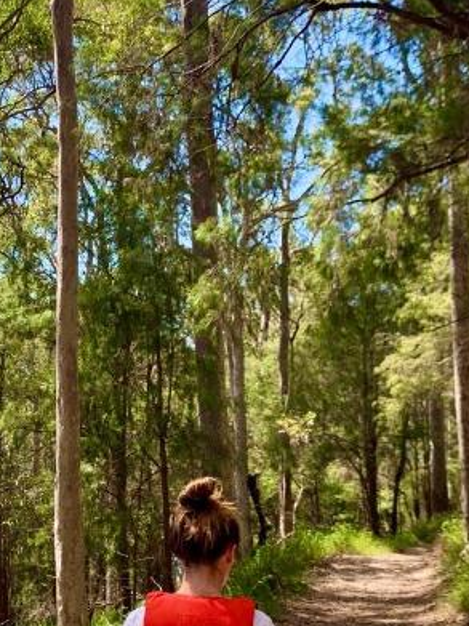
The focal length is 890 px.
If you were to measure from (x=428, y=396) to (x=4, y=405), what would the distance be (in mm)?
12822

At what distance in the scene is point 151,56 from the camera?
7.16 metres

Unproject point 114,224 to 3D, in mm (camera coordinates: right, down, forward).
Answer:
(-1389, -1007, 10132)

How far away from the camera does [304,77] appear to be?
22.4ft

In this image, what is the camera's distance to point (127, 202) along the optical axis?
9093 millimetres

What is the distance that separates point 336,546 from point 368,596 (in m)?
7.97

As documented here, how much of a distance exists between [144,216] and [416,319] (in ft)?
45.4

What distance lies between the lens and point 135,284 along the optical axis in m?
10.2

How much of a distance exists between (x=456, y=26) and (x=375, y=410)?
938 inches

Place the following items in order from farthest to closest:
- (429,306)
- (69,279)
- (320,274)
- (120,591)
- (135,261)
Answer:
(429,306) > (120,591) > (135,261) > (320,274) > (69,279)

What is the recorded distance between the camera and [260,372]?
3087 centimetres

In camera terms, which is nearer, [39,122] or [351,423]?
[39,122]

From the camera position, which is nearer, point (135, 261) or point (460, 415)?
point (135, 261)

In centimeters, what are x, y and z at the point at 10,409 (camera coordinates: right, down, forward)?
(-415, 178, 1597)

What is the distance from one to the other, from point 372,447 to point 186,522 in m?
25.5

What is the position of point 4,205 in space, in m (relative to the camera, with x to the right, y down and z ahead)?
(-3.28, -1.52, 12.35)

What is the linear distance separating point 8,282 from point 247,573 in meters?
6.53

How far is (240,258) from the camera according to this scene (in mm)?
7469

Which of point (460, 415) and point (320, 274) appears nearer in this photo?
point (320, 274)

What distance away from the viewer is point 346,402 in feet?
96.7

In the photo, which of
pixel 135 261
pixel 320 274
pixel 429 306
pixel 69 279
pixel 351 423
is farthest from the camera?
pixel 351 423

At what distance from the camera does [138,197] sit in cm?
774

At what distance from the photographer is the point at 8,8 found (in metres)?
11.2
